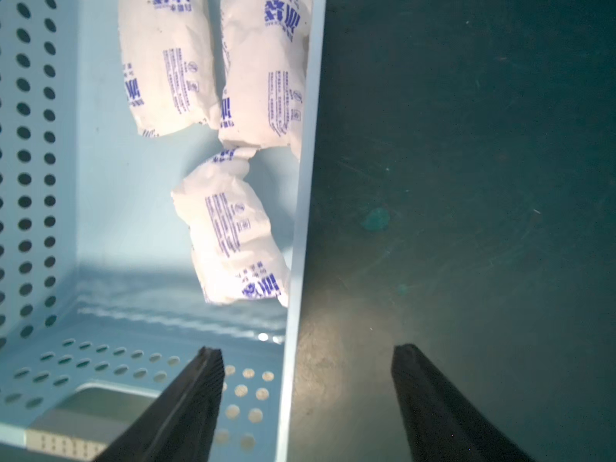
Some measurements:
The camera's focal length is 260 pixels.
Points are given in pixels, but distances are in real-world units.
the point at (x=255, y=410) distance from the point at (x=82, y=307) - 176mm
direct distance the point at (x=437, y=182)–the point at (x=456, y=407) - 157mm
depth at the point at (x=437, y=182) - 190mm
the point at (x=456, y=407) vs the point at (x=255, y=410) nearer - The point at (x=456, y=407)
